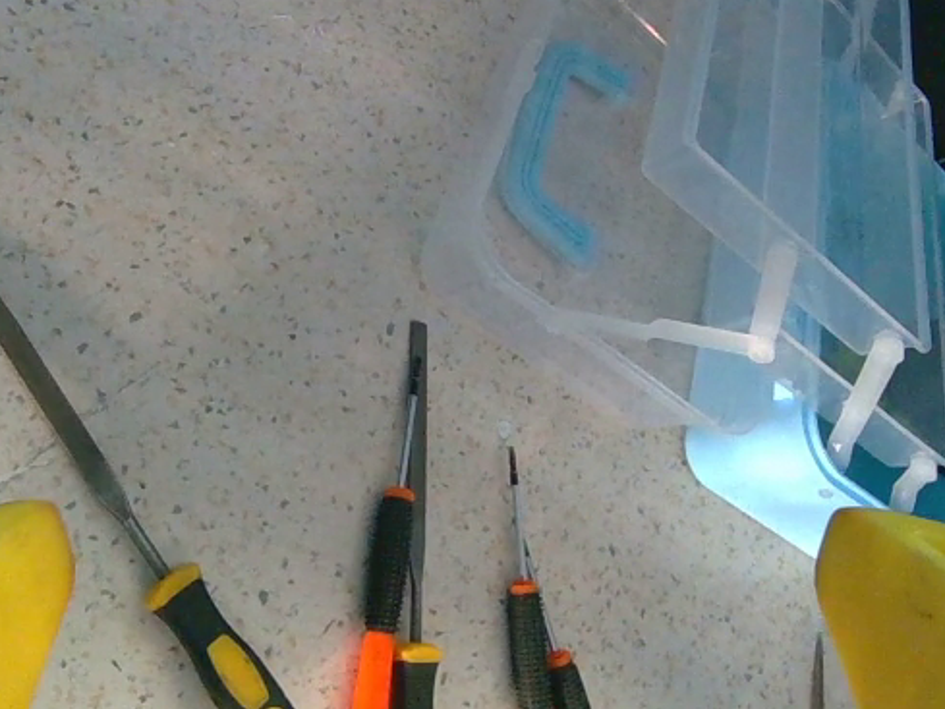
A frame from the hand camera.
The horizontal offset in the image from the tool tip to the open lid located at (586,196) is 7.2 cm to the right.
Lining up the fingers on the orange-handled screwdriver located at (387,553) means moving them 1.8 cm to the left and 12.5 cm down.
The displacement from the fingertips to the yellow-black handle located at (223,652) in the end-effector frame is 6.1 cm to the left, 11.7 cm down and 6.9 cm forward.
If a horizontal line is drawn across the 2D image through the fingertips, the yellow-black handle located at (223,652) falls below it.
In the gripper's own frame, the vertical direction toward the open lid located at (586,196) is down.
